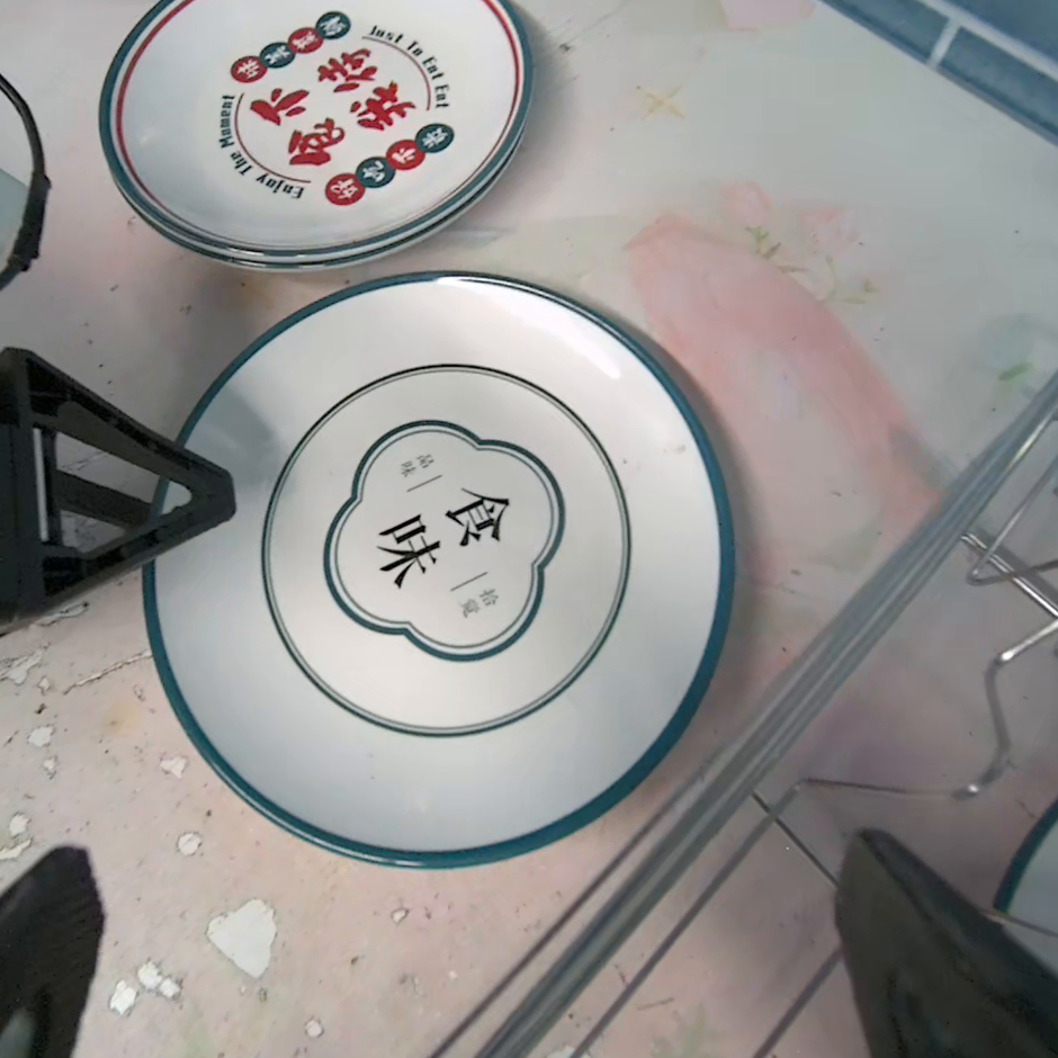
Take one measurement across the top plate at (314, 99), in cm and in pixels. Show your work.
Physical size ~ 19.9 cm
Opposite edges: (101, 120), (530, 84)
Size in pixels = sqrt((530 - 101)**2 + (120 - 84)**2) = 431 px
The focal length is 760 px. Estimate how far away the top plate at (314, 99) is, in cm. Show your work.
Distance = focal length * physical size / size in pixels = 760 * 19.9 / 431 = 35.1 cm
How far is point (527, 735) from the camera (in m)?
0.25
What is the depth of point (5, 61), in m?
0.42
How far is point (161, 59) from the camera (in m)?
0.38
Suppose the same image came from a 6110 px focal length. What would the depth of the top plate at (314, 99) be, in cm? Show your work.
Distance = focal length * physical size / size in pixels = 6110 * 19.9 / 431 = 282.1 cm
